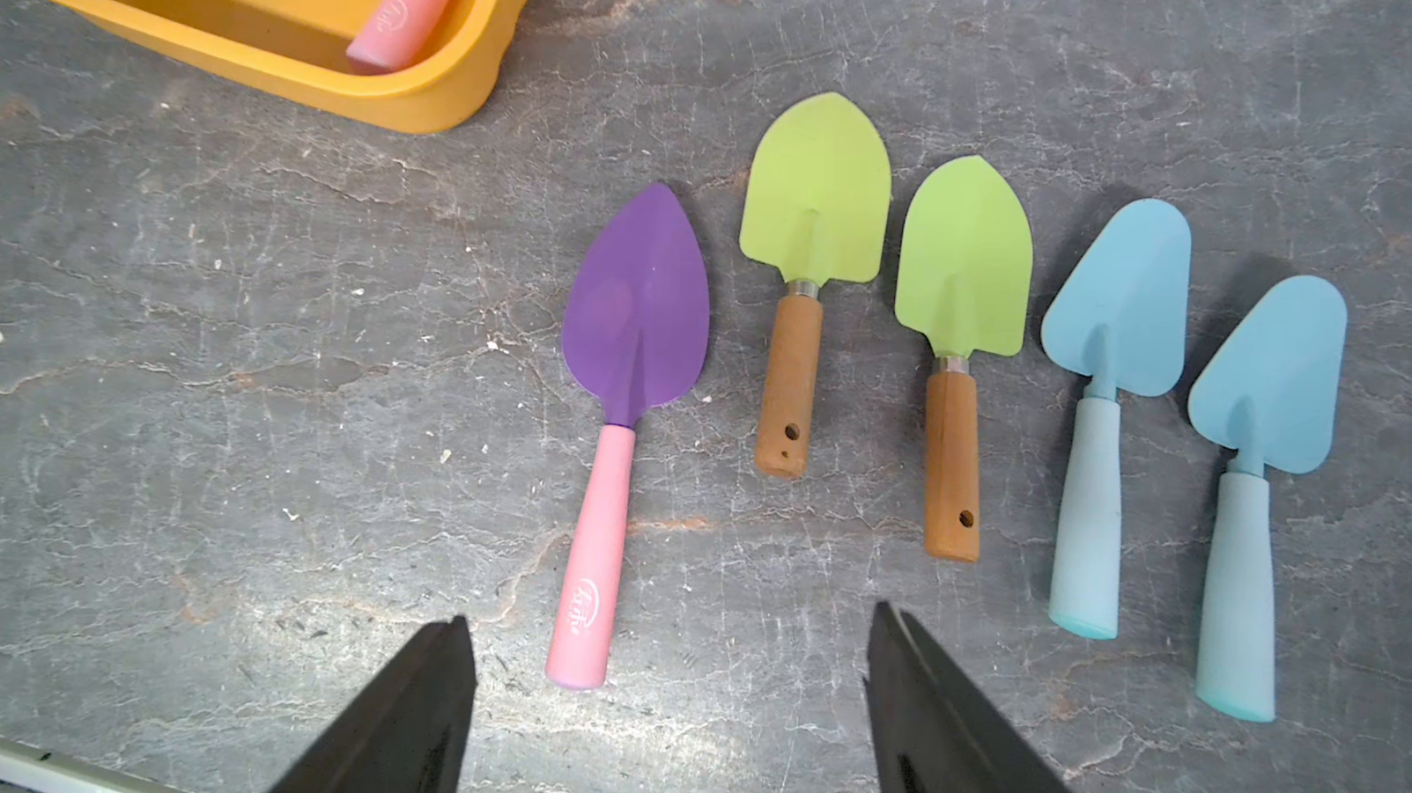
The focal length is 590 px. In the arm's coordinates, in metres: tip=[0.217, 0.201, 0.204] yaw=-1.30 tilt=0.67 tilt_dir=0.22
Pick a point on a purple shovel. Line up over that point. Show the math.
Purple shovel: at (639, 311)
Where the gripper would land: (644, 533)
Gap right in the picture ≈ -0.004 m
Gap up in the picture ≈ 0.100 m
Picture right, in the arm's axes = (cos(yaw), sin(yaw)) = (cos(-1.30), sin(-1.30)) = (0.267, -0.964)
Picture up, in the arm's axes = (-sin(yaw), cos(yaw)) = (0.964, 0.267)
Move = gap right · picture right + gap up · picture up = -0.004 · (0.267, -0.964) + 0.100 · (0.964, 0.267) = (0.095, 0.031) m
Goal = tip + move = (0.217, 0.201) + (0.095, 0.031) = (0.312, 0.232) m
Distance to move = √(0.095² + 0.031²) = 0.100 m
Lined up before the move (within 0.02 m)? 0.100 ≥ 0.02, so no
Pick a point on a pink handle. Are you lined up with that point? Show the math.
Pink handle: at (597, 545)
Where the gripper would land: (644, 533)
Gap right in the picture ≈ -0.021 m
Gap up in the picture ≈ -0.001 m
Picture right, in the arm's axes = (cos(yaw), sin(yaw)) = (cos(-1.30), sin(-1.30)) = (0.267, -0.964)
Picture up, in the arm's axes = (-sin(yaw), cos(yaw)) = (0.964, 0.267)
Move = gap right · picture right + gap up · picture up = -0.021 · (0.267, -0.964) + (-0.001) · (0.964, 0.267) = (-0.007, 0.020) m
Goal = tip + move = (0.217, 0.201) + (-0.007, 0.020) = (0.210, 0.221) m
Distance to move = √((-0.007)² + 0.020²) = 0.021 m
Lined up (within 0.02 m)? 0.021 ≥ 0.02, so no
